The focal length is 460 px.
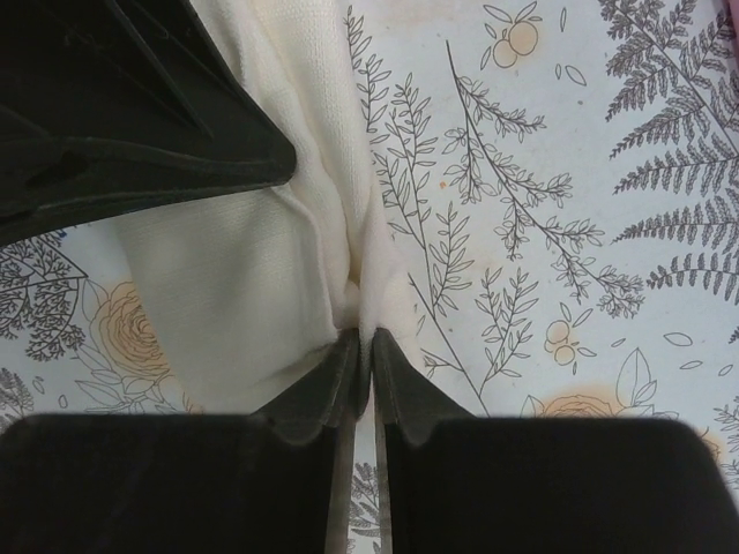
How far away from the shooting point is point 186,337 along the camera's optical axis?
148mm

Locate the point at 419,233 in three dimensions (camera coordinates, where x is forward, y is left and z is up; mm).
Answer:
(162, -18, 17)

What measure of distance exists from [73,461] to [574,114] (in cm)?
16.8

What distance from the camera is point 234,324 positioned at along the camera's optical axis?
14.5 centimetres

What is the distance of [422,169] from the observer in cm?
15.6

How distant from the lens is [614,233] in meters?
0.165

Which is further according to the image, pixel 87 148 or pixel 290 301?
pixel 290 301

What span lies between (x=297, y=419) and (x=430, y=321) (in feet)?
0.330

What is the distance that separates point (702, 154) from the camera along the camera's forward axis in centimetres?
15.9

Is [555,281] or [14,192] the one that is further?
[555,281]

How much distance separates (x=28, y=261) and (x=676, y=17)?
0.771ft

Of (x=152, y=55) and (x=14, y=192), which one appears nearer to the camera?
(x=14, y=192)

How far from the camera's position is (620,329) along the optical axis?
17.5 centimetres

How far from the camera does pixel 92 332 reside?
0.543ft

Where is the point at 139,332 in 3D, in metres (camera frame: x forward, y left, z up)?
(0.166, 0.085, -0.019)

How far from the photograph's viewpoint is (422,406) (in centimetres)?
8.4

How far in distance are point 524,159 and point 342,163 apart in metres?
0.065

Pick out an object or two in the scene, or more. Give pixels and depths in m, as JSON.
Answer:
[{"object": "napkin", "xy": [231, 277], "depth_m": 0.142}]
